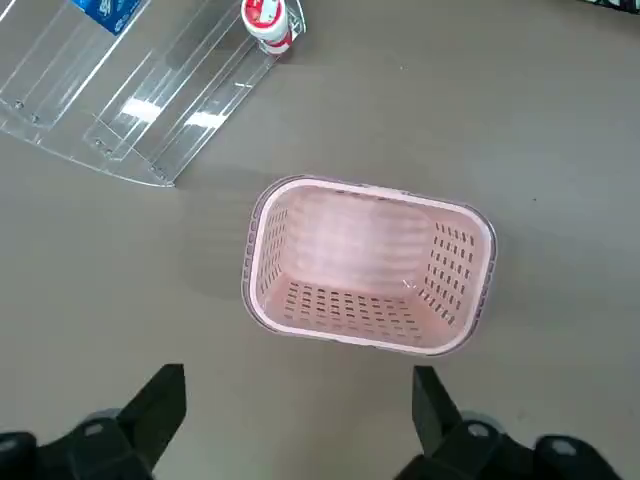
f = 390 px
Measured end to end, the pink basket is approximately 0.297 metres.
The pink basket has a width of 0.197 metres.
